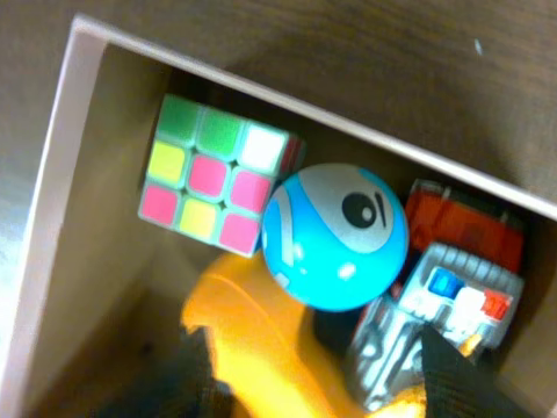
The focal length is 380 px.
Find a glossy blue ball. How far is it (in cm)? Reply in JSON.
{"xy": [334, 233], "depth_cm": 13.5}
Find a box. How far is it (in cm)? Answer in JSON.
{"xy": [113, 268], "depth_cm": 18.7}
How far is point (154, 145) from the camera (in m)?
0.159
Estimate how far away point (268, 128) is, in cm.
15.1
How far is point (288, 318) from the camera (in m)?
0.165
